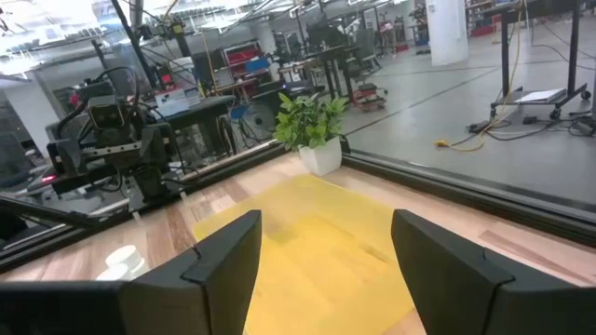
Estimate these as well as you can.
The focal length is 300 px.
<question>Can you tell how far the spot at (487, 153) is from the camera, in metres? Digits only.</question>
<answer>2.28</answer>
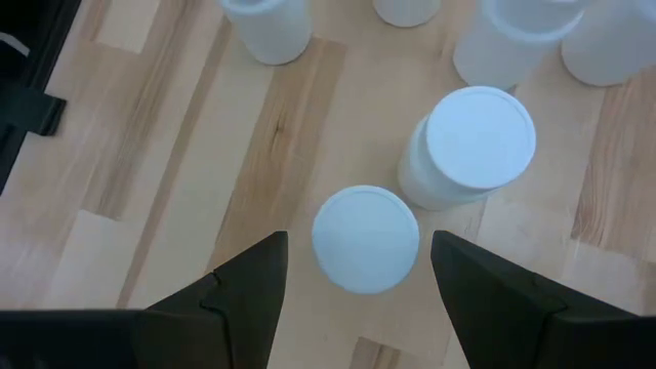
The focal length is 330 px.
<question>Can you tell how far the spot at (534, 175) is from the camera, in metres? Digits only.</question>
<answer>0.17</answer>
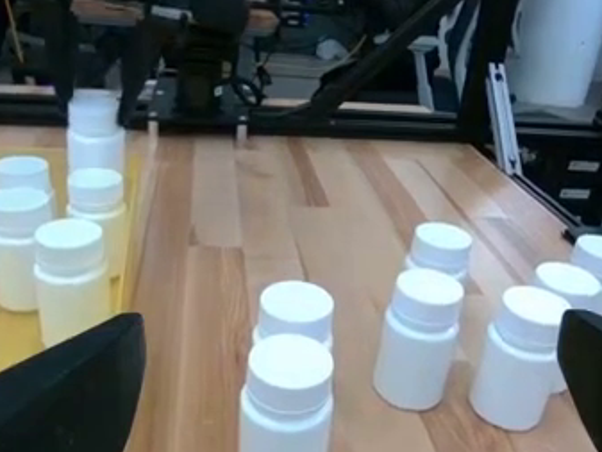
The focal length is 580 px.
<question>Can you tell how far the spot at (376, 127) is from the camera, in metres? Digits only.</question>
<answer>0.76</answer>
